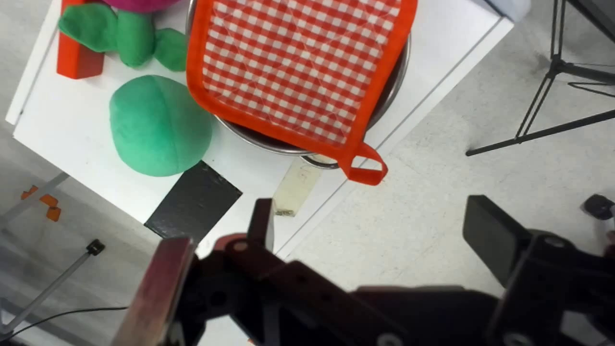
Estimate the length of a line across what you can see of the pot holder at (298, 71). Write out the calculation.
True span ≈ 11.4 cm
Edges: (188, 56), (389, 91)
Span in pixels = √((389 - 188)² + (91 - 56)²) = 204 px
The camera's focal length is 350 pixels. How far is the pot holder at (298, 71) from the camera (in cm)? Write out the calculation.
Distance = focal length × true span / span in pixels = 350 × 11.4 / 204 = 19.6 cm
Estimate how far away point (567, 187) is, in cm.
120.3
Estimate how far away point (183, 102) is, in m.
0.228
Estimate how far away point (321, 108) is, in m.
0.201
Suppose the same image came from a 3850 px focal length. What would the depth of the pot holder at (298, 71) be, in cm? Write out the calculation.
Distance = focal length × true span / span in pixels = 3850 × 11.4 / 204 = 215.1 cm
